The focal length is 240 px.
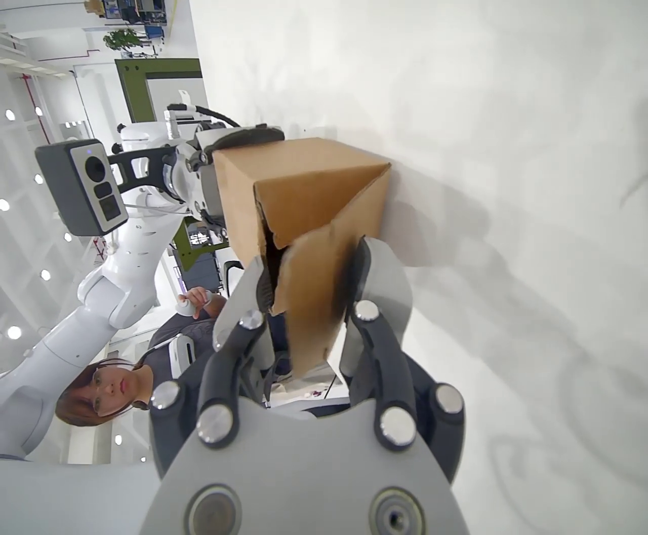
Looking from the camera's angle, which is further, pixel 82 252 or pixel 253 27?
pixel 82 252

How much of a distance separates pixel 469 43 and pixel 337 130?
10.0 cm

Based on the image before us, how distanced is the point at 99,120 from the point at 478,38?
23.469 feet

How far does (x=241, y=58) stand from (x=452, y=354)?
372 millimetres

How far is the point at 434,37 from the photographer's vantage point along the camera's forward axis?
0.099 meters

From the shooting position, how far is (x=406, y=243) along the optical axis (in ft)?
0.492

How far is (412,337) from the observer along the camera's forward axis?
0.556 feet

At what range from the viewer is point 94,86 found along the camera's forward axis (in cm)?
445.3

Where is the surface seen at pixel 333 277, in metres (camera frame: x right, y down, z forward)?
(0.008, 0.011, 0.121)

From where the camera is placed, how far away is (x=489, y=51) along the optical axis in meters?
0.083

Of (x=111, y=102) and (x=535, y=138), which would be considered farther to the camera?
(x=111, y=102)

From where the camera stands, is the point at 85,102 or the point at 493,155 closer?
the point at 493,155

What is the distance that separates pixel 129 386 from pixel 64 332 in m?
0.452

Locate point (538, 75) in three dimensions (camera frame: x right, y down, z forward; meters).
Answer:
(0.075, -0.060, 0.072)

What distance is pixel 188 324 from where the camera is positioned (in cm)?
89.2

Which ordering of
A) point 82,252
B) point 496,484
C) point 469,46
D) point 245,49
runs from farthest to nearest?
point 82,252 > point 245,49 > point 496,484 > point 469,46

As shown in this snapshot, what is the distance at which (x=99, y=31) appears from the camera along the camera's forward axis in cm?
380.5

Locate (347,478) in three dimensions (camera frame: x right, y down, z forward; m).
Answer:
(0.006, 0.049, 0.049)

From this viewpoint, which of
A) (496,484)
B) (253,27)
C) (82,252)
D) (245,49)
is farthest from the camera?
(82,252)

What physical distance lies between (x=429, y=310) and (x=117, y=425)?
6.141 m

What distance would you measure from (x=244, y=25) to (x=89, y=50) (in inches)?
272.70

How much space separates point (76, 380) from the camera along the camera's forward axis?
0.633m

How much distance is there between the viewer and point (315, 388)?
87.2 cm
